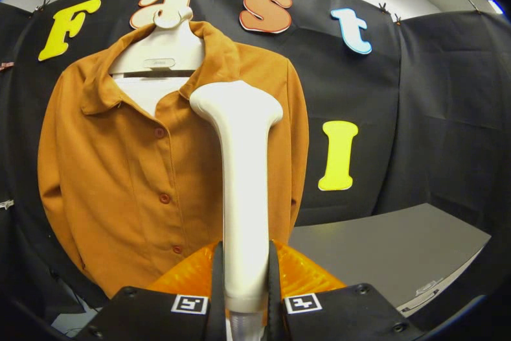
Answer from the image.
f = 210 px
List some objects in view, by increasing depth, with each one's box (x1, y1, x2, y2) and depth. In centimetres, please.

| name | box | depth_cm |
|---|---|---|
| orange button-up shirt | [38, 21, 308, 297] | 25.4 |
| white garment hanger | [108, 6, 205, 78] | 25.6 |
| yellow letter | [318, 121, 358, 191] | 76.2 |

